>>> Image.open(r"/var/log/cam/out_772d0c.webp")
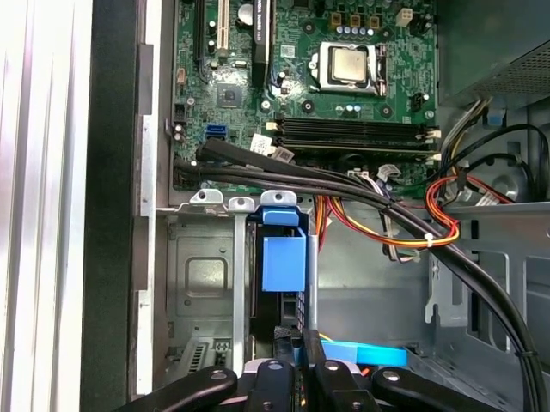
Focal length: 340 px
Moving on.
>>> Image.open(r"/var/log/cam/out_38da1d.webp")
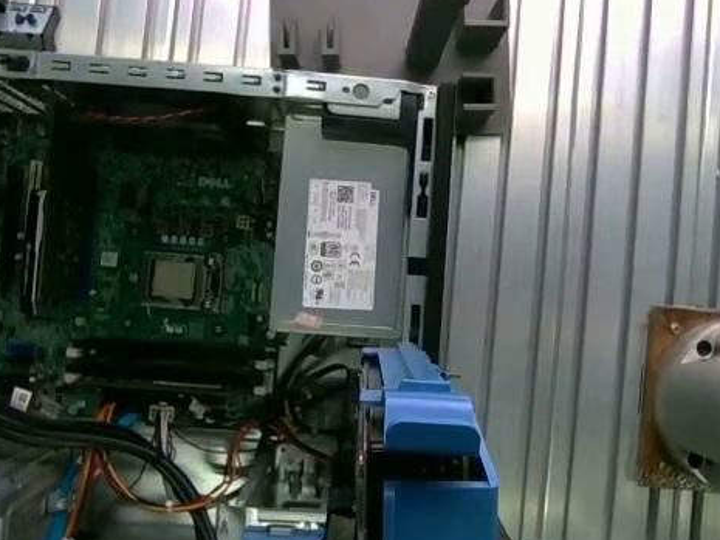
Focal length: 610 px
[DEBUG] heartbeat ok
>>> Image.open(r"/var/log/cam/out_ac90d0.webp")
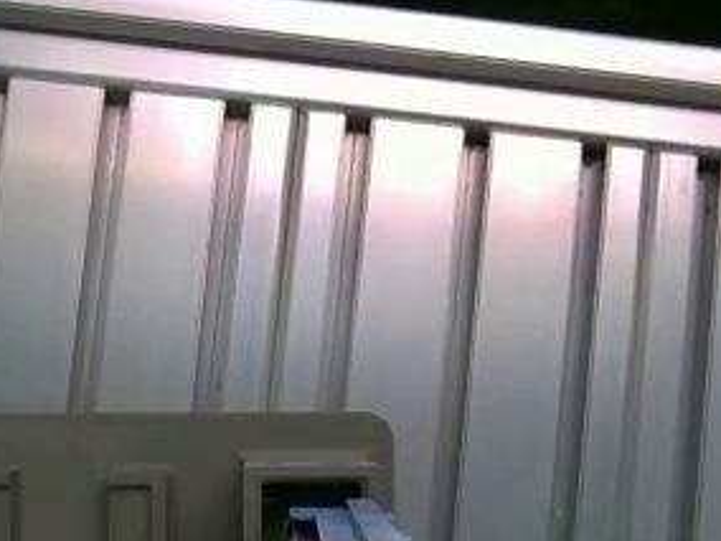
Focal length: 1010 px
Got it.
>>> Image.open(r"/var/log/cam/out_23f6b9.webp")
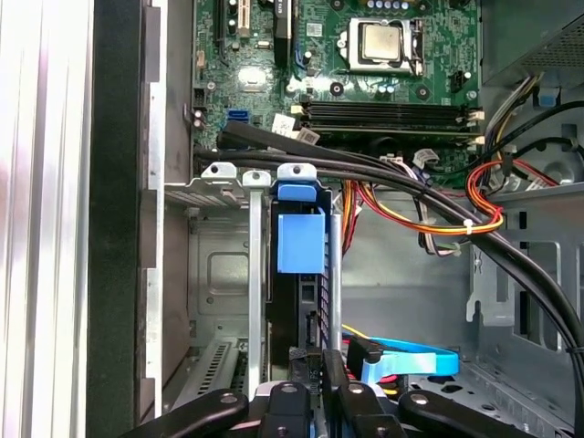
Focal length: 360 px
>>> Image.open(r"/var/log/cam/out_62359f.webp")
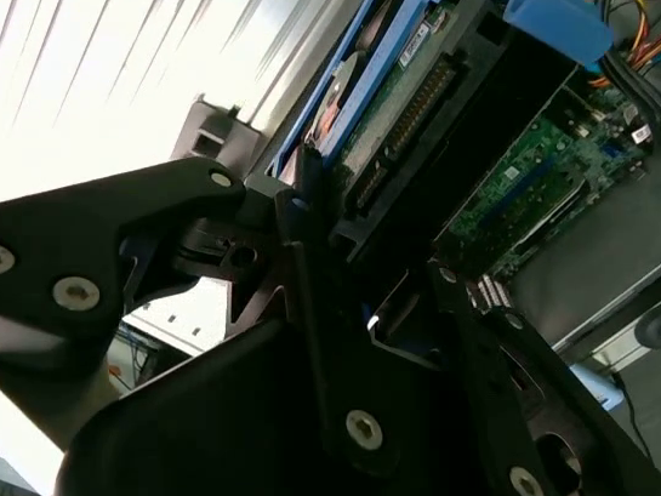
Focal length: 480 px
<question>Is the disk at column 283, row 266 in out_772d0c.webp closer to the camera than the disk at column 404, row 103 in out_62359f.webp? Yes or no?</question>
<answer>no</answer>
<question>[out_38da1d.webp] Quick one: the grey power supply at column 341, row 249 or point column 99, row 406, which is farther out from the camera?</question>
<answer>point column 99, row 406</answer>
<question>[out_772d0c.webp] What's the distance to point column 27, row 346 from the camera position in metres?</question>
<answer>0.294</answer>
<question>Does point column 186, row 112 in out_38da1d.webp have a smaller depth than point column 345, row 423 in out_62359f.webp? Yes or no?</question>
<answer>no</answer>
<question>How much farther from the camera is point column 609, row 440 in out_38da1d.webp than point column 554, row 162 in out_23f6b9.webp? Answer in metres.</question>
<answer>0.206</answer>
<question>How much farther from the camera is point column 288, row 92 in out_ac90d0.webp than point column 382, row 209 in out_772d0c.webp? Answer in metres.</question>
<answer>0.079</answer>
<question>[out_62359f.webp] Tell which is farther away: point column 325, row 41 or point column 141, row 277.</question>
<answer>point column 325, row 41</answer>
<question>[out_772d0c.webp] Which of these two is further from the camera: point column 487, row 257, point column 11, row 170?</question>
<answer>point column 11, row 170</answer>
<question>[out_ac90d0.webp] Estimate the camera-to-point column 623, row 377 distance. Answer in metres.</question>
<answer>0.336</answer>
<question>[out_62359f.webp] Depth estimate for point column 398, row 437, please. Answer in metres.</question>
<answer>0.071</answer>
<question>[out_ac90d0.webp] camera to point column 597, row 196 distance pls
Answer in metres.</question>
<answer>0.347</answer>
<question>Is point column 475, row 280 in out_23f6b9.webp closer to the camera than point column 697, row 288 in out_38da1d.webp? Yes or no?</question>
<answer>yes</answer>
